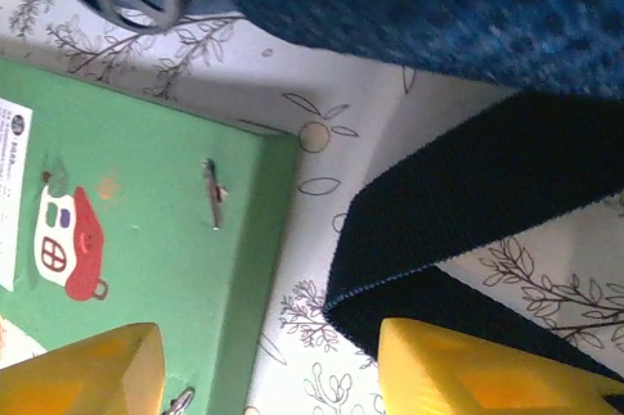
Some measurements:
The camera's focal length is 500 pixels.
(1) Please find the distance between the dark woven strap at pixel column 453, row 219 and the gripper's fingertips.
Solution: 1.7 inches
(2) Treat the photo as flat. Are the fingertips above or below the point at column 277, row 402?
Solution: above
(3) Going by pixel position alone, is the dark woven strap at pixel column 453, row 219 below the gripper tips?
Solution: no
